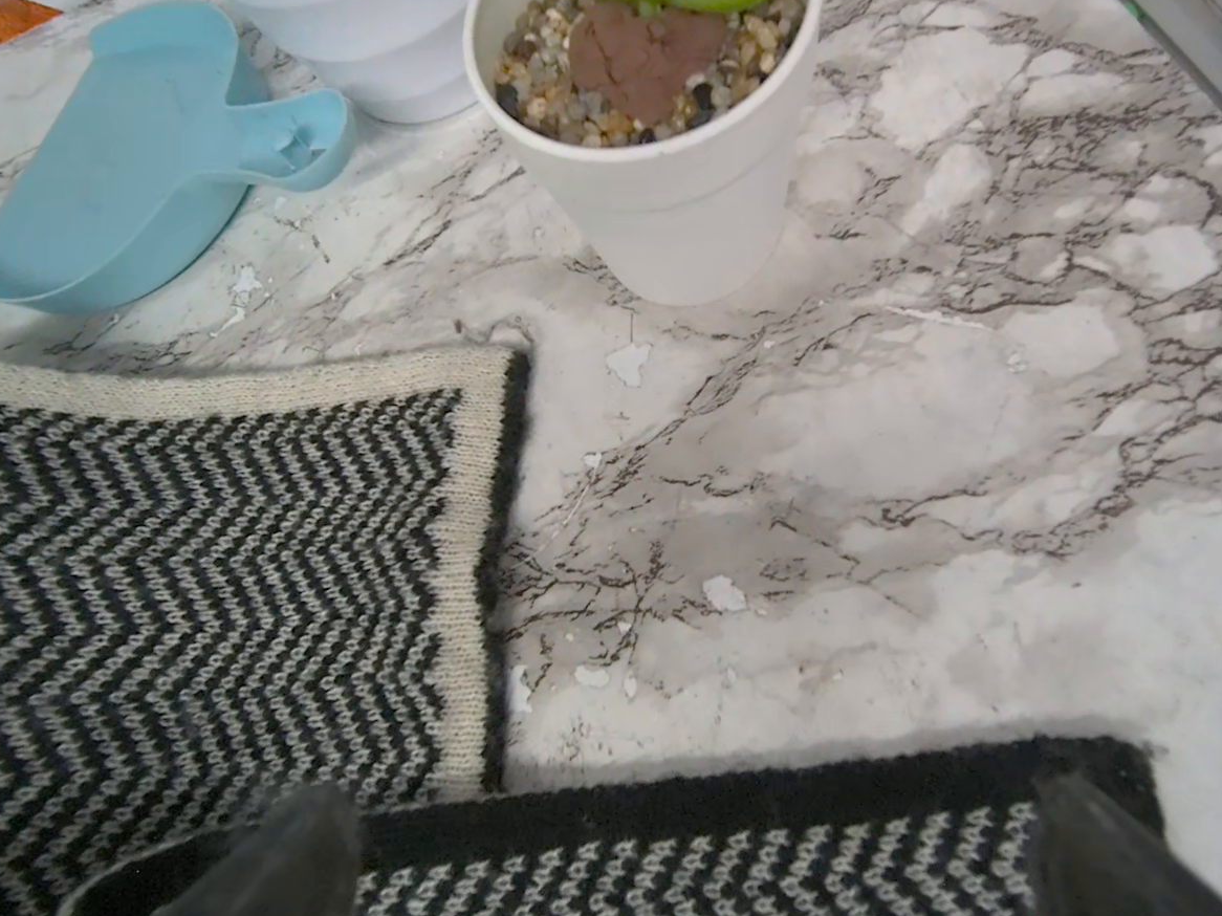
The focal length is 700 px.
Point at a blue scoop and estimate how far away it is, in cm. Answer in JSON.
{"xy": [171, 134], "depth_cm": 30.5}
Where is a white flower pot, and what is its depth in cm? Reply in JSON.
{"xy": [674, 204], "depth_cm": 17.9}
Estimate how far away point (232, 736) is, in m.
0.22
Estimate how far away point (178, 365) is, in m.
0.27
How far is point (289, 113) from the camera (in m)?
0.26
